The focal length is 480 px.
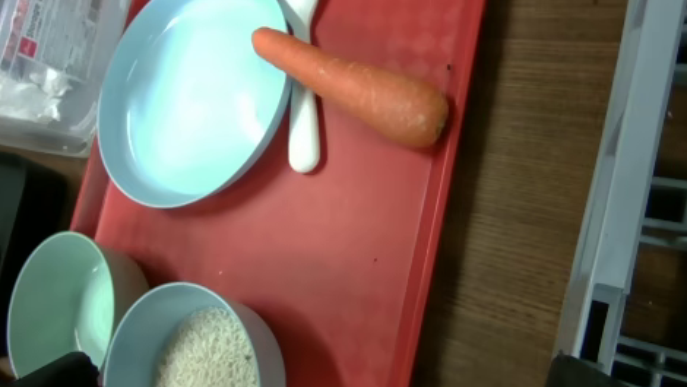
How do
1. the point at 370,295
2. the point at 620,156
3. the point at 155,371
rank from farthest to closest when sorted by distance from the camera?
1. the point at 155,371
2. the point at 370,295
3. the point at 620,156

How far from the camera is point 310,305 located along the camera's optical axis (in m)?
0.286

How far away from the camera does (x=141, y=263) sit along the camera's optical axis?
1.163 ft

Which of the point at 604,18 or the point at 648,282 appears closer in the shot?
the point at 648,282

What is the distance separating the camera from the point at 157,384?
0.305 meters

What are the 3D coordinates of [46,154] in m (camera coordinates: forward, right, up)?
(0.438, -0.285, 0.038)

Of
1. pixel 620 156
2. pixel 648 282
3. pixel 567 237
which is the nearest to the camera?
pixel 620 156

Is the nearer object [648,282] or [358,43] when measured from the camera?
[648,282]

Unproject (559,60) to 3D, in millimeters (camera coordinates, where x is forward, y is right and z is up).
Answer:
(256, 113, 70)

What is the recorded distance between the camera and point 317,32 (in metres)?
0.325

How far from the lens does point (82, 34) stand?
0.377m

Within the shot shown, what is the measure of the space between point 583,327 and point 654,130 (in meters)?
0.061

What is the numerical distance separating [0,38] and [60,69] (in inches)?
1.98

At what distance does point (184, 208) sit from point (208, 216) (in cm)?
2.5

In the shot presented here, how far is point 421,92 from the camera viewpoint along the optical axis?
0.248 meters

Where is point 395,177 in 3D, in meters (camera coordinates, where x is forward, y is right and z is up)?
(0.279, 0.030, 0.009)

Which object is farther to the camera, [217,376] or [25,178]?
[25,178]

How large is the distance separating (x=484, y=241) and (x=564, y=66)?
101 mm

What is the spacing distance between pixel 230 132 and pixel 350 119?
3.64 inches

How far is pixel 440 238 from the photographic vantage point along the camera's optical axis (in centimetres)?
26.3

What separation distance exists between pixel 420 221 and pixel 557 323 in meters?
0.084

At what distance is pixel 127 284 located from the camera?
31.3cm

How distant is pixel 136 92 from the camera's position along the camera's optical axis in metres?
0.388
